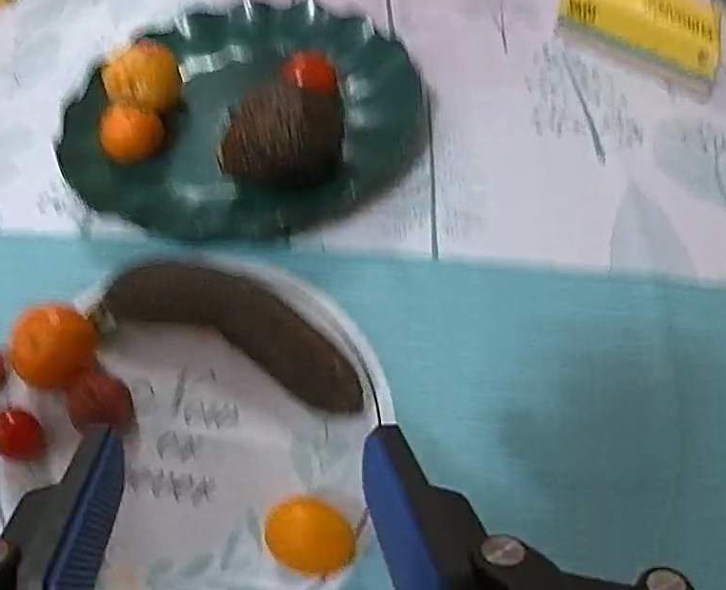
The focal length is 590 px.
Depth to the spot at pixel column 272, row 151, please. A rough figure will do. 29 centimetres.
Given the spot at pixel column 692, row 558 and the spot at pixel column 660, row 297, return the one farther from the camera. The spot at pixel column 660, row 297.
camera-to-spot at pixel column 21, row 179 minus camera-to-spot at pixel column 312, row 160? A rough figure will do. 5 centimetres.
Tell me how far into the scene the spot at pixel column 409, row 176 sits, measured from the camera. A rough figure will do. 34 centimetres.
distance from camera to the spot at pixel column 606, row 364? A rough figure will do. 28 centimetres.
